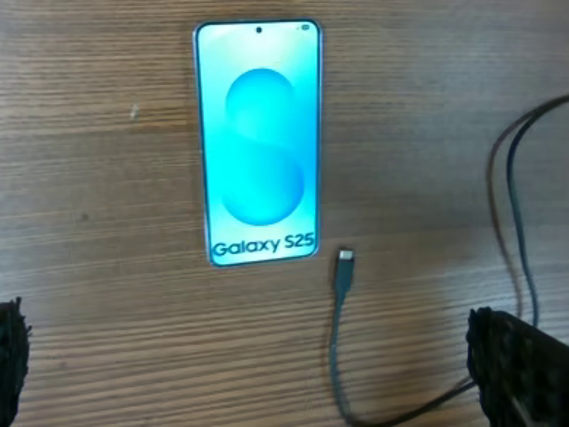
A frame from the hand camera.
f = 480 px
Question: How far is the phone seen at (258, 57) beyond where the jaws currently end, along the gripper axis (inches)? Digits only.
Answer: 7.5

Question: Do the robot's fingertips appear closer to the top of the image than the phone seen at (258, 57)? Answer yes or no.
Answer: no

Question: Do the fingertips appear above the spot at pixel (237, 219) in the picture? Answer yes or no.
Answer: no

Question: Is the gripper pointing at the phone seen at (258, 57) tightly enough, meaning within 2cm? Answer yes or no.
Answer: yes

